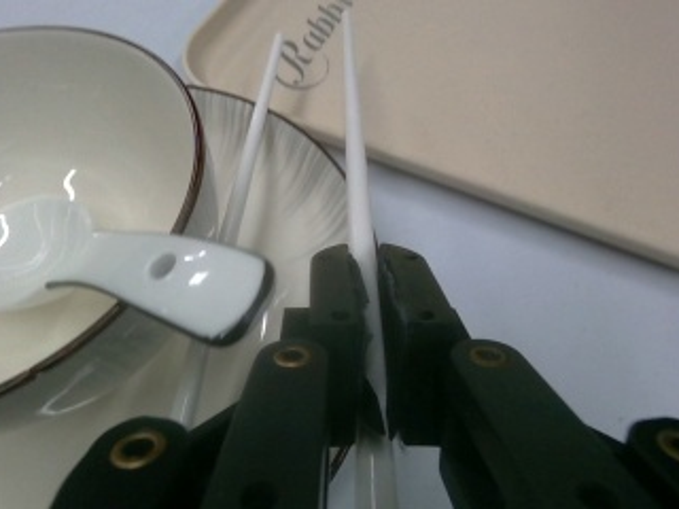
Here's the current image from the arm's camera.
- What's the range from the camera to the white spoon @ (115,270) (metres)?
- Close to 0.088m.
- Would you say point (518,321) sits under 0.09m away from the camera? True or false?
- False
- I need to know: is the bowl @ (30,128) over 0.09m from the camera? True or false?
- True
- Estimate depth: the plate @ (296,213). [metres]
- Looks like 0.174m.
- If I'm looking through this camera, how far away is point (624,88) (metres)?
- 0.232m or so.
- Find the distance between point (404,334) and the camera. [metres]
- It's about 0.079m away.
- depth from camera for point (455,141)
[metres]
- It's 0.210m away.
